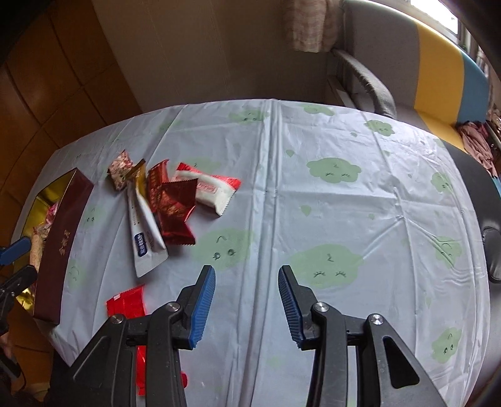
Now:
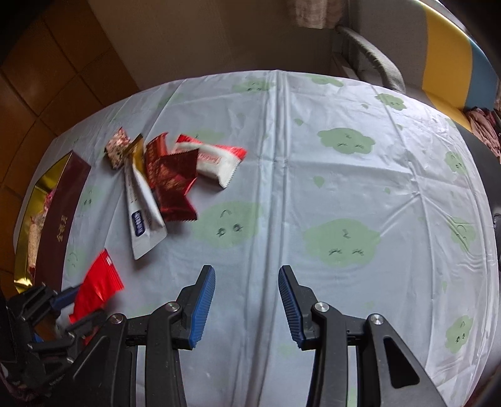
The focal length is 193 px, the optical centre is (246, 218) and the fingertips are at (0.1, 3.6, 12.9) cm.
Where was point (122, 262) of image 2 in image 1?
[124, 280]
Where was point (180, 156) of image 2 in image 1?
[180, 184]
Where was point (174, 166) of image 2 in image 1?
[175, 193]
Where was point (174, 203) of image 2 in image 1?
[174, 227]
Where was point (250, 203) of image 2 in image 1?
[243, 230]
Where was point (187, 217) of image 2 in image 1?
[186, 241]
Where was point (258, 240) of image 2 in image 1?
[249, 264]
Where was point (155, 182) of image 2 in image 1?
[156, 207]
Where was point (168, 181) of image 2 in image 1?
[169, 208]
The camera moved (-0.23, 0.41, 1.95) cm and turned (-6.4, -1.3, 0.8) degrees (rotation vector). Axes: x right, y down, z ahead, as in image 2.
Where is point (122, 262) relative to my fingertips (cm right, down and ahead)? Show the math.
In image 1: (124, 280)
Lens distortion: too large to triangulate
Depth ≈ 17.4 cm
Right of the camera ≈ -13.5 cm
Down from the camera ≈ 4.8 cm
Offset = (right, down, depth) - fingertips = (-13.5, 4.8, 17.4) - (0.1, 3.6, 12.9) = (-13.6, 1.2, 4.5) cm
Would closing now pinch that exact spot? no
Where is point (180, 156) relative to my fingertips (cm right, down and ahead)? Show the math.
In image 1: (180, 184)
Lens distortion: small
Corrected for the turn = (180, 184) rotated by (6.4, 1.3, -0.8) degrees = (183, 163)
Disparity in y = 163 - 156 = 7 px, too small to triangulate
Depth ≈ 18.3 cm
Right of the camera ≈ -6.8 cm
Down from the camera ≈ -6.4 cm
Offset = (right, down, depth) - fingertips = (-6.8, -6.4, 18.3) - (0.1, 3.6, 12.9) = (-6.9, -10.0, 5.4) cm
Would closing now pinch that exact spot? no
